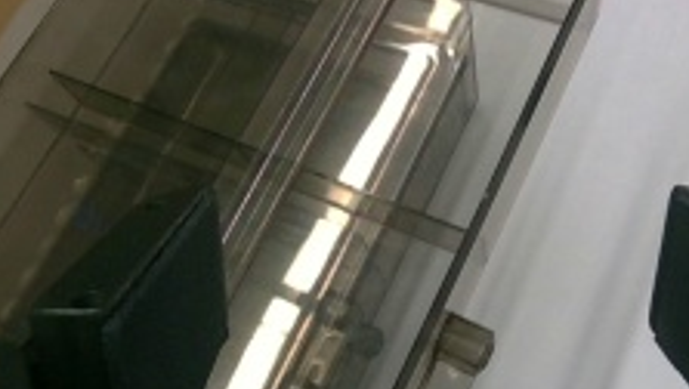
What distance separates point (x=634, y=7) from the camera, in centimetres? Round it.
Point (x=634, y=7) sits about 27 cm away.
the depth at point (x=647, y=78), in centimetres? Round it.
25 cm or so.
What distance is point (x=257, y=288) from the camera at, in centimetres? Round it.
Maybe 16 cm.
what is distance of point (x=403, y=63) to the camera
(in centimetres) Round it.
Close to 19 cm.
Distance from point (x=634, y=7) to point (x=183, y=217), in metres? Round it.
The distance is about 0.23 m.
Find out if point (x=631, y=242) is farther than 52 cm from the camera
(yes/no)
no
